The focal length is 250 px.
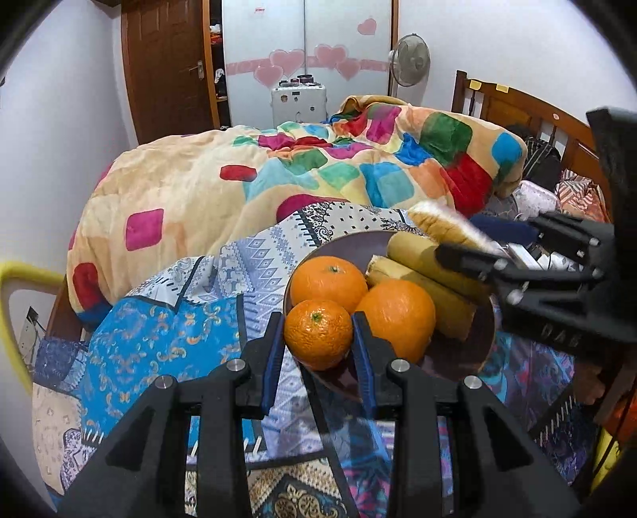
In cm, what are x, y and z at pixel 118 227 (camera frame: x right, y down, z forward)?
(-41.3, -6.1, 37.5)

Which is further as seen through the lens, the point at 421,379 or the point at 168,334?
the point at 168,334

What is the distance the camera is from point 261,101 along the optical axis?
1.550 meters

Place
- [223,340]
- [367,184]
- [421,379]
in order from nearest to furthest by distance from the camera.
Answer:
[421,379], [223,340], [367,184]

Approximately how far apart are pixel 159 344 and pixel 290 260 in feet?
0.679

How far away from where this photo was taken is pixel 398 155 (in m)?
0.598

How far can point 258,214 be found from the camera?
0.372 metres

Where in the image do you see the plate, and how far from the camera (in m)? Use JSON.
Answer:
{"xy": [484, 351], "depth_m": 0.156}

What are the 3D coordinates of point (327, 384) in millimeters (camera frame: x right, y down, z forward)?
(5, 86, 149)

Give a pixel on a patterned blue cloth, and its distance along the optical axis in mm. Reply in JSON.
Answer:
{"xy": [159, 339], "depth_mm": 189}

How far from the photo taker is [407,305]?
0.140 meters

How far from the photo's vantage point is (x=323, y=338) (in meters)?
0.102

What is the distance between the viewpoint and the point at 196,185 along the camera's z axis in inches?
17.08

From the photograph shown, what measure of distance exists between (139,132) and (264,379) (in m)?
2.752

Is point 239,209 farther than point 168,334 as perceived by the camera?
Yes

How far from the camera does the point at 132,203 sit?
1.308 ft

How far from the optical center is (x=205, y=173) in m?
0.477

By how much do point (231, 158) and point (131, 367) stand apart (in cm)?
53.2

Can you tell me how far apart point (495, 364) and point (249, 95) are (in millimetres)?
1987

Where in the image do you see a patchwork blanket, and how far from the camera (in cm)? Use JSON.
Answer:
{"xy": [319, 175], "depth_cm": 50.1}
